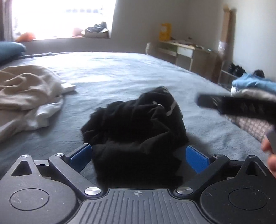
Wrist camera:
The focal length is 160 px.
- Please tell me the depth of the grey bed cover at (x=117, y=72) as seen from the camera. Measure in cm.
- It's roughly 71.2 centimetres from the lens.
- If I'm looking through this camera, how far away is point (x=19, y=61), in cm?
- Estimated at 87.6 centimetres.
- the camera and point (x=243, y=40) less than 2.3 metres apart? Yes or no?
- Yes.
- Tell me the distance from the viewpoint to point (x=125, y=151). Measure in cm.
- About 18.2 centimetres.
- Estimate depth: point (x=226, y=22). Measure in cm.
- Estimated at 142.8 centimetres.
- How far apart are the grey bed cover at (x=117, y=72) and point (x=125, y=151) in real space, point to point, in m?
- Around 0.583 metres, point to point.
